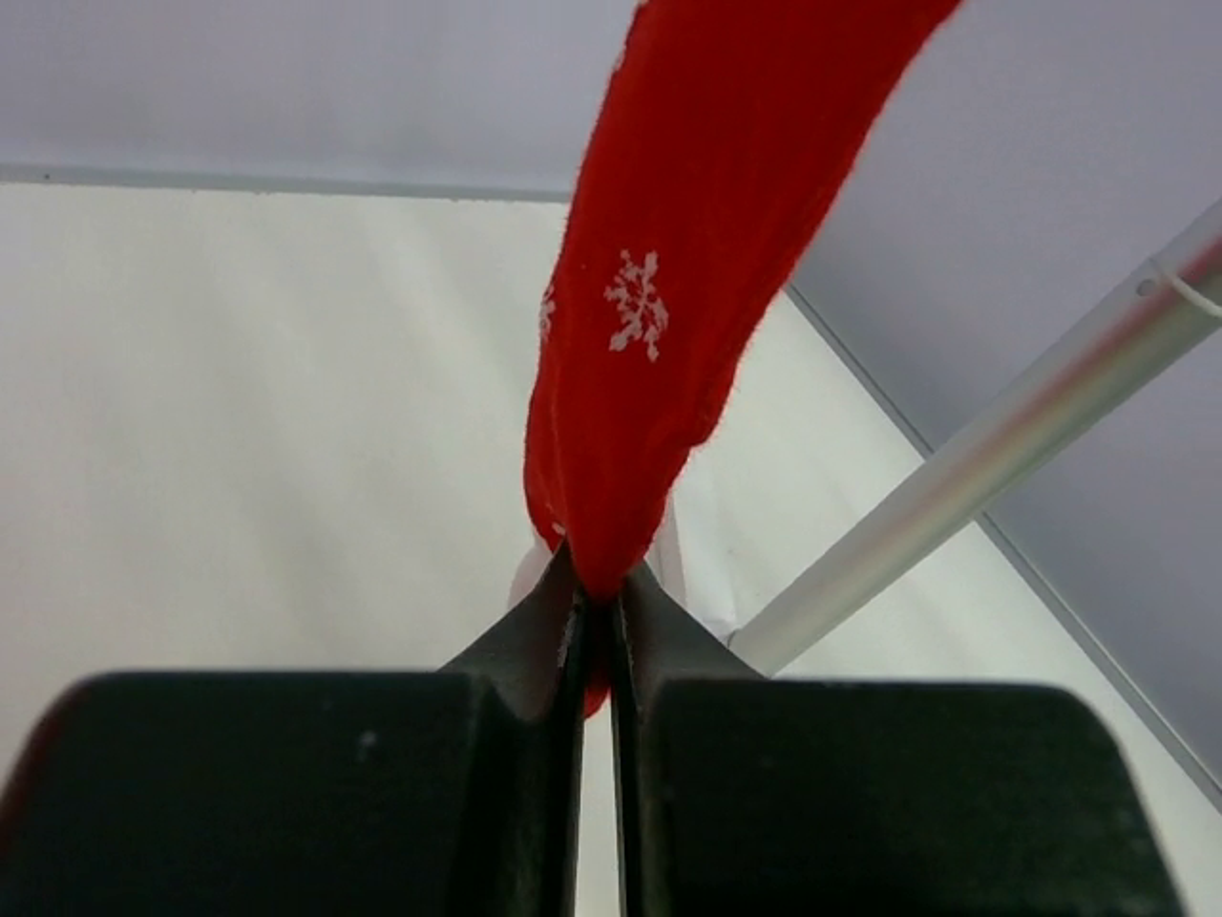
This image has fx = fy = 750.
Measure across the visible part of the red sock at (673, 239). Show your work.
Actual span ≈ 3.7 cm
Opposite edges: (576, 184), (772, 296)
Span in pixels = √((772 − 576)² + (296 − 184)²) = 226 px
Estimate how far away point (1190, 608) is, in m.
0.550
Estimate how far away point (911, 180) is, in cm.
64.8
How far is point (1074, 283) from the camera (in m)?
0.571
